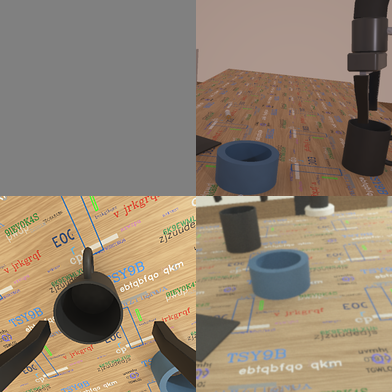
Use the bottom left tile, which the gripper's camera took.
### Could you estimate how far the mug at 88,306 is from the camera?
24.2 centimeters

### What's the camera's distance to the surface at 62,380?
30.3 centimeters

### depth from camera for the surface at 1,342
27.5 centimeters

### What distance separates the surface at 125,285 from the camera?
23.3 centimeters

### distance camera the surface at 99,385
30.5 centimeters

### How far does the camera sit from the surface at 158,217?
20.1 centimeters

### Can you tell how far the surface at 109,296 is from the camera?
23.6 centimeters

